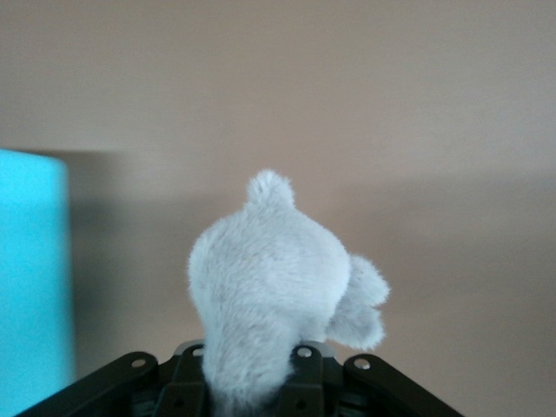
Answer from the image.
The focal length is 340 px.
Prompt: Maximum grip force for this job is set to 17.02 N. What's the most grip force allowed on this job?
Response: 17.02 N

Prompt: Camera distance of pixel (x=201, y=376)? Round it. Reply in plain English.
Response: The depth of pixel (x=201, y=376) is 11cm.

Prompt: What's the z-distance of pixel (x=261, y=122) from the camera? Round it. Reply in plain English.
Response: Pixel (x=261, y=122) is at a depth of 31cm.

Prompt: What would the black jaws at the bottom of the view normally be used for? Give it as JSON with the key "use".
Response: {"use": "gripping and holding objects"}

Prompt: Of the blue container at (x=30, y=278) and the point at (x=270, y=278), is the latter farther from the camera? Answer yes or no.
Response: No

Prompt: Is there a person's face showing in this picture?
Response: No, there isn't.

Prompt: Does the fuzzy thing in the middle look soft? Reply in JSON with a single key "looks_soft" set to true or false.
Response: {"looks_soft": true}

